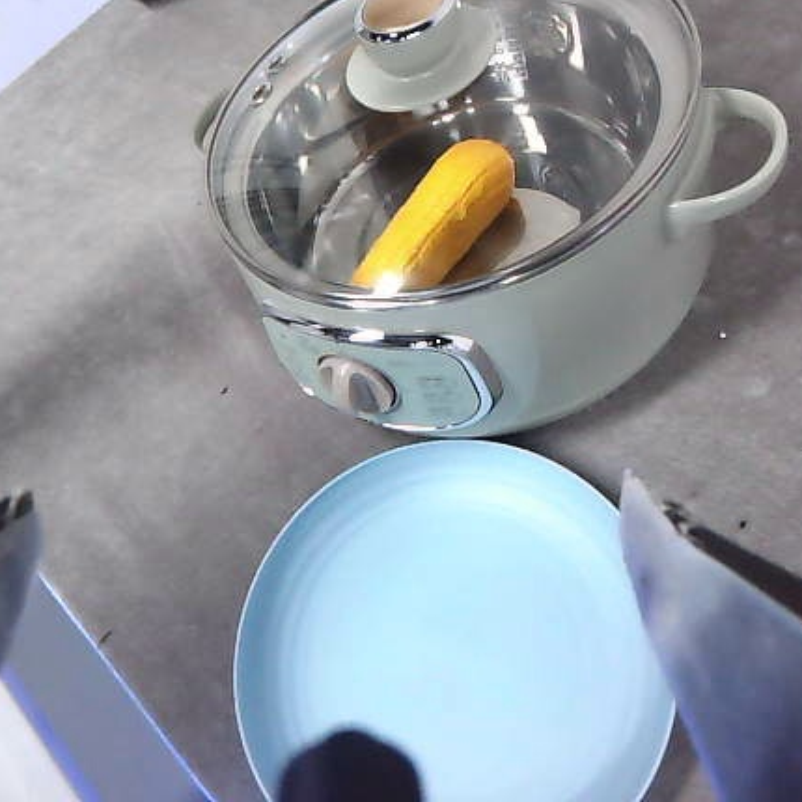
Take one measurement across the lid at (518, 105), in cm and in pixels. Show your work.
Real size ≈ 24.0 cm
Opposite edges: (207, 183), (699, 60)
Size in pixels = √((699 − 207)² + (183 − 60)²) = 507 px
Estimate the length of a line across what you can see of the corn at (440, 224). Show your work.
Real size ≈ 4.3 cm
Opposite edges: (408, 200), (470, 247)
Size in pixels = √((470 − 408)² + (247 − 200)²) = 78 px
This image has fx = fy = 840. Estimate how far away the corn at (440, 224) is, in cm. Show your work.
Depth = focal length × real size ÷ size in pixels = 840 × 4.3 ÷ 78 = 46.3 cm
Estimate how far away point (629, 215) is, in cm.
34.0
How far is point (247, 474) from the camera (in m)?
0.492
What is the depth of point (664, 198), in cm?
34.8
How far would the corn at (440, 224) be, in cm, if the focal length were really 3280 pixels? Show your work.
Depth = focal length × real size ÷ size in pixels = 3280 × 4.3 ÷ 78 = 180.8 cm
